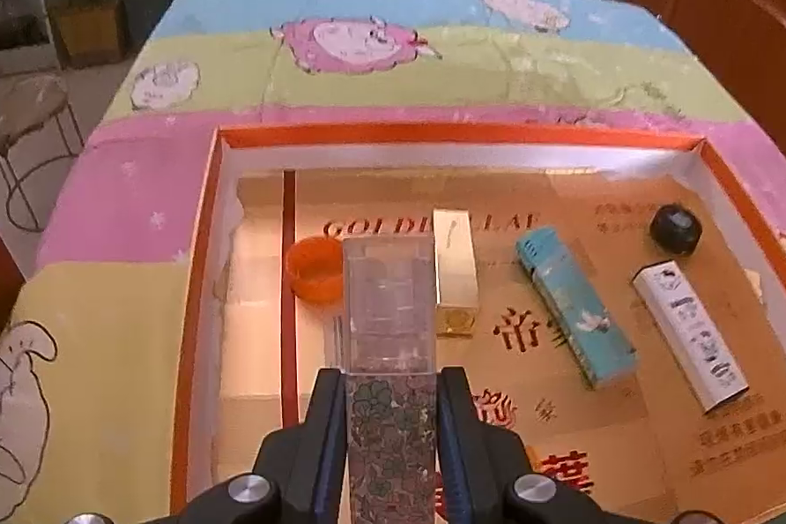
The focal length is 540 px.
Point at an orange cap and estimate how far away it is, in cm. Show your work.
Position in the image: (314, 270)
Opposite edges: (314, 235), (314, 308)
Apparent size = 308 - 235 = 73 px
True size ~ 3.3 cm
Distance from the camera = focal length * true size / apparent size = 540 * 3.3 / 73 = 24.4 cm
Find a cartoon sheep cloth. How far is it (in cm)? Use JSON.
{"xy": [400, 43], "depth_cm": 41.9}
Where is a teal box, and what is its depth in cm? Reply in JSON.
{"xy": [574, 305], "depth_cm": 22.8}
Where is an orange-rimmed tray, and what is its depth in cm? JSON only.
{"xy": [462, 138], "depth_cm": 29.0}
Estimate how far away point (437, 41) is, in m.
0.425
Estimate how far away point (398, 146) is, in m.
0.289
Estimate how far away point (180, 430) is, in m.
0.165
